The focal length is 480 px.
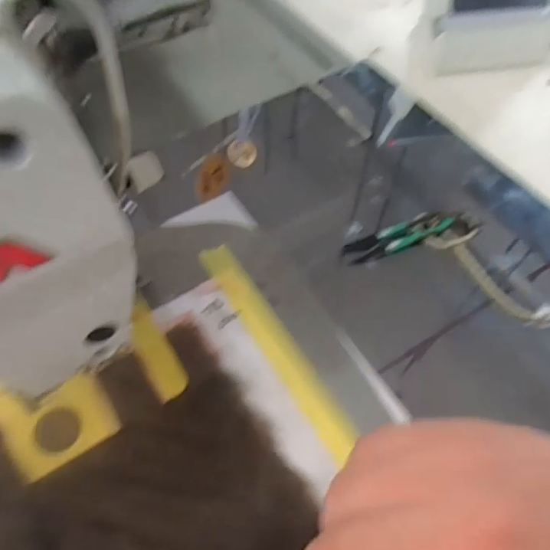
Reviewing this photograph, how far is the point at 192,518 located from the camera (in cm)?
30.2

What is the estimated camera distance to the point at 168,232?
404 millimetres

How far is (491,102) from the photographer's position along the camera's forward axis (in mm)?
586

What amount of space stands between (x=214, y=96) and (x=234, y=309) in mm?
288

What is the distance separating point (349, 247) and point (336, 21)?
38.5 centimetres

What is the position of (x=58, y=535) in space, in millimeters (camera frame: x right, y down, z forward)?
(-129, 156, 284)

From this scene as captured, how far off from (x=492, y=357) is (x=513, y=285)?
0.086 m

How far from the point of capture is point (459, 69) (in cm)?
58.9

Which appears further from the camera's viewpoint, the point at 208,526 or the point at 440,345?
the point at 440,345

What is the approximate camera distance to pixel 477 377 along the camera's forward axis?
1.183 ft

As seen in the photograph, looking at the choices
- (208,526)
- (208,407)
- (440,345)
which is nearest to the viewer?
(208,526)

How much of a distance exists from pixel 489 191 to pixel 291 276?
22.0cm

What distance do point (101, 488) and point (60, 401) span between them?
0.226ft

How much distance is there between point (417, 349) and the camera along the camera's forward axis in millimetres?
380

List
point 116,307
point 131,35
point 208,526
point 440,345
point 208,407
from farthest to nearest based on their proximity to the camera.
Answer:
1. point 131,35
2. point 440,345
3. point 208,407
4. point 208,526
5. point 116,307

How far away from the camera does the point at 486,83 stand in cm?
60.7

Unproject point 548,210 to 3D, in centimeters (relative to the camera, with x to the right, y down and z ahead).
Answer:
(25.5, -6.0, 44.4)

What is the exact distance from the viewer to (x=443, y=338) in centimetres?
38.4

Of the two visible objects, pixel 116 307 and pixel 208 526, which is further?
pixel 208 526

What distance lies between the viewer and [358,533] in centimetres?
15.4

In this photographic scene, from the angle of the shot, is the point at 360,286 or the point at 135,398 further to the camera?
the point at 360,286

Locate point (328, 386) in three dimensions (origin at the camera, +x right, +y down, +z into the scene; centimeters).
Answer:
(4.0, 8.4, 35.8)

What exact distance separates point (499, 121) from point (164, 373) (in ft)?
1.573
